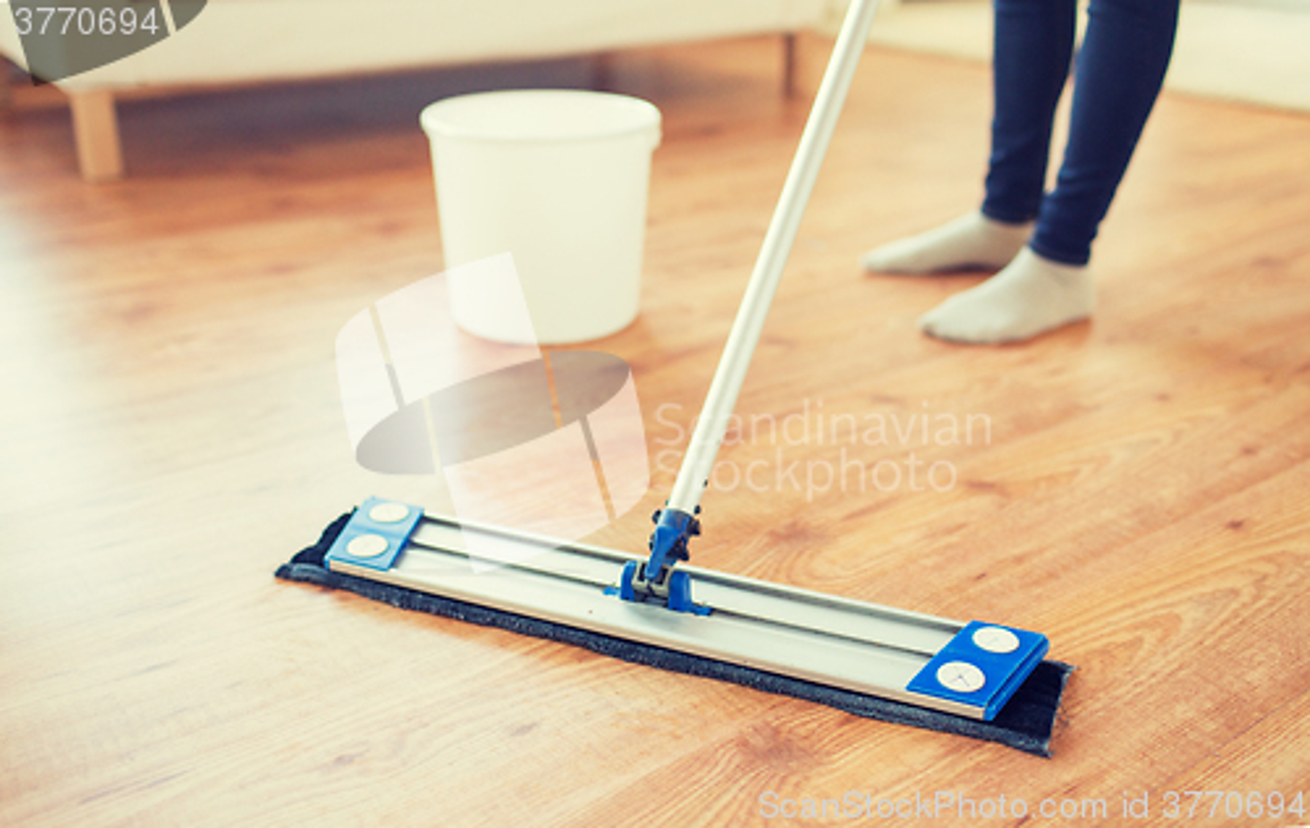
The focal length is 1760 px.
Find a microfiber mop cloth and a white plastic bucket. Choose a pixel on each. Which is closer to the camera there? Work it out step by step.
Microfiber mop cloth: at (1002, 727), depth ~ 130.2 cm
White plastic bucket: at (546, 205), depth ~ 180.4 cm
Comparison: 130.2 < 180.4
Answer: microfiber mop cloth
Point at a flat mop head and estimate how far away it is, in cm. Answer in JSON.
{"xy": [451, 596], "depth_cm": 140.8}
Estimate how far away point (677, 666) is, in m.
1.358
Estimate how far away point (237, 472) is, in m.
1.602
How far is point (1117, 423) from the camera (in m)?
1.719
